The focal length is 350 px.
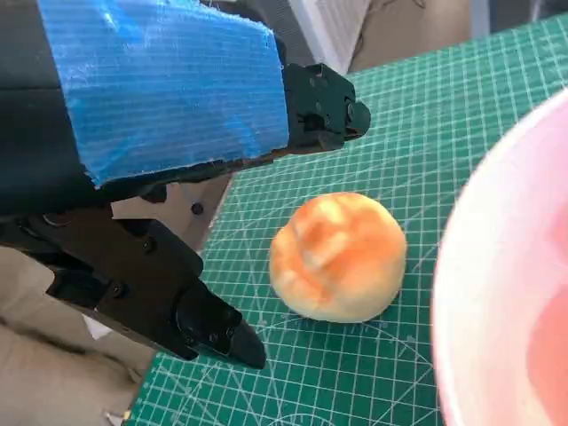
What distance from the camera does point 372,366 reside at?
0.578ft

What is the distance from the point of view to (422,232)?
0.21 metres

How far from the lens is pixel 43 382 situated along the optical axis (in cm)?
55.6

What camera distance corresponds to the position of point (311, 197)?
27.1 centimetres

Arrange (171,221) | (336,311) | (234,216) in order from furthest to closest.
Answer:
(171,221) → (234,216) → (336,311)

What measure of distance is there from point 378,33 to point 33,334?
1592mm

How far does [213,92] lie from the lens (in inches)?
2.50

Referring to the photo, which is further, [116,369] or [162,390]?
[116,369]

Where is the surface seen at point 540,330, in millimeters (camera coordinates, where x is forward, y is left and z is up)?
(115, -86, -38)

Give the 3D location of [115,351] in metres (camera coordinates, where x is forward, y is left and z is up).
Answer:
(0.690, 0.334, -0.273)

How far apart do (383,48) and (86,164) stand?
160.2 centimetres

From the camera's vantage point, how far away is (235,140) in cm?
6.9

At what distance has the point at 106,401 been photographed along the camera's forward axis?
61.1 cm

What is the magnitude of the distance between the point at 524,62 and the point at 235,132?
0.932ft

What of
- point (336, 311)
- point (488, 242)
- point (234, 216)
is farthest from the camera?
point (234, 216)

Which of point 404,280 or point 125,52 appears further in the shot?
point 404,280

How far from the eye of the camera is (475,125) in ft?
0.80

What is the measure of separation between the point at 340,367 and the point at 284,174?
17.1cm

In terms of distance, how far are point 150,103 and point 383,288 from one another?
0.486 feet

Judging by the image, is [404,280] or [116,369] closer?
[404,280]

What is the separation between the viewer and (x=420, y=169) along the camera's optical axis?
240mm

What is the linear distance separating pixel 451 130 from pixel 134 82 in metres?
0.25

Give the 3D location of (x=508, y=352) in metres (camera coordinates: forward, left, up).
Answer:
(0.102, -0.067, -0.041)
